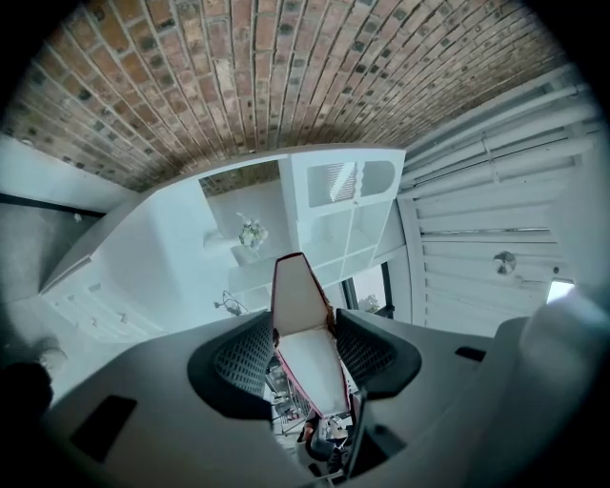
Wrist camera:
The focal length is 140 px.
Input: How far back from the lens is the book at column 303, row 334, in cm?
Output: 8.7
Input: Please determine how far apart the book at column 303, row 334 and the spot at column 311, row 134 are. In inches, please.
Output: 39.0
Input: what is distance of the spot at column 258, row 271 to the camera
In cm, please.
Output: 101.5
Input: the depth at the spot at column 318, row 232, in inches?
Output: 45.5
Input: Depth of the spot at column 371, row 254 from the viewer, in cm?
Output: 122.1
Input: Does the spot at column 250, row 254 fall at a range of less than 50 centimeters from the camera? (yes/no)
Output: No
